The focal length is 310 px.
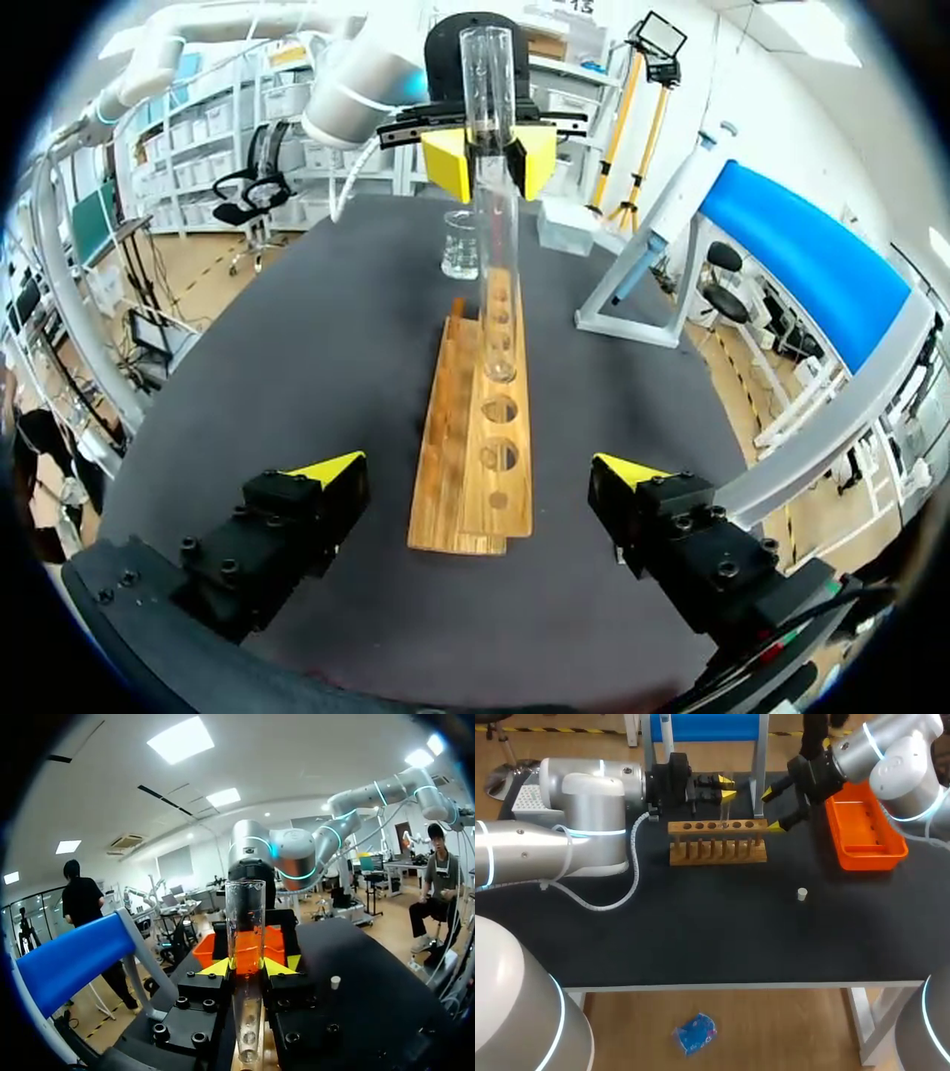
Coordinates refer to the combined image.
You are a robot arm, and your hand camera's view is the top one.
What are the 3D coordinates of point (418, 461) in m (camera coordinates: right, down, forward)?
(-0.050, 0.092, 0.238)

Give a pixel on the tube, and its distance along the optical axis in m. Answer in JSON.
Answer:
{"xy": [490, 165], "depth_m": 0.108}

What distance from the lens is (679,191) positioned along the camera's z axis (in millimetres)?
216

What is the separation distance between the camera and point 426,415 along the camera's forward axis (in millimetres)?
255

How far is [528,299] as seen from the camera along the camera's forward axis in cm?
42.7

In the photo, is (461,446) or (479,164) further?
(461,446)

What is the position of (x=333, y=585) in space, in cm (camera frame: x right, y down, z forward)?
(-10.2, 16.4, 15.2)

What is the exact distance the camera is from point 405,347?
329mm

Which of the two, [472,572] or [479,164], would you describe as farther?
[472,572]

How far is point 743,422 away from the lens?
133.0 cm

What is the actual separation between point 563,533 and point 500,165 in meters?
0.242

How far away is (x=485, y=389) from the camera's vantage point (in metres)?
0.194

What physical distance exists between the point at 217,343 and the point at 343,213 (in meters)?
0.410

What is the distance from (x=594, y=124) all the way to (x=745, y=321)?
4.525 ft

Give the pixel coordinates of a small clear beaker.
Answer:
[462,240]

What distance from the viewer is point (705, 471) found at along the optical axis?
0.253 meters

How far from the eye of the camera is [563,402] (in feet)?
0.994

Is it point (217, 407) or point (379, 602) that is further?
point (217, 407)

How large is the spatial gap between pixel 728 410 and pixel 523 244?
66.89 inches

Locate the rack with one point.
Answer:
[462, 490]
